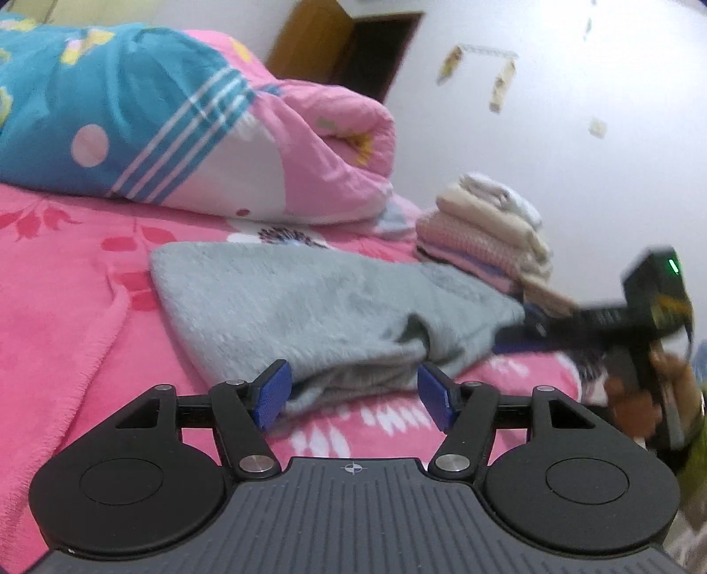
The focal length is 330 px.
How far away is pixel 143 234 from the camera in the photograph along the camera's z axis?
13.48 inches

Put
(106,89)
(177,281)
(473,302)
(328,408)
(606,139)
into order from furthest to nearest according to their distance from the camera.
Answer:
(606,139) > (473,302) > (106,89) > (177,281) > (328,408)

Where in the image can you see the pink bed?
(66, 309)

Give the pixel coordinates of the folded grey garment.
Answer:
(318, 309)

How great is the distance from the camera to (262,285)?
0.995ft

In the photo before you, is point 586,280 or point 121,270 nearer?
point 121,270

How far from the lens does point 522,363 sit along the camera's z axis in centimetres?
40.9

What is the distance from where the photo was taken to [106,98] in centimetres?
28.6

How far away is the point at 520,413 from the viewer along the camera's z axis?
87 millimetres

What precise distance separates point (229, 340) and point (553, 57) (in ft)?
7.113

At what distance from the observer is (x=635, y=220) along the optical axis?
1.140 meters

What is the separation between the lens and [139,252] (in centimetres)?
30.4

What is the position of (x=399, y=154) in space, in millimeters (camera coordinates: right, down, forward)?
(293, -903, 2056)

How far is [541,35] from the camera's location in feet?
4.323

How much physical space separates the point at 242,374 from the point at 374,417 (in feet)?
0.329

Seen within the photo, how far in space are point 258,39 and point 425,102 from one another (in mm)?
1457

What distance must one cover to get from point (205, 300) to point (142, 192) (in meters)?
0.277

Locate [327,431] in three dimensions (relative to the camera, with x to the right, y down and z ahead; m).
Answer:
(-0.017, 0.086, 0.188)

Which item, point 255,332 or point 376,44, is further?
point 376,44
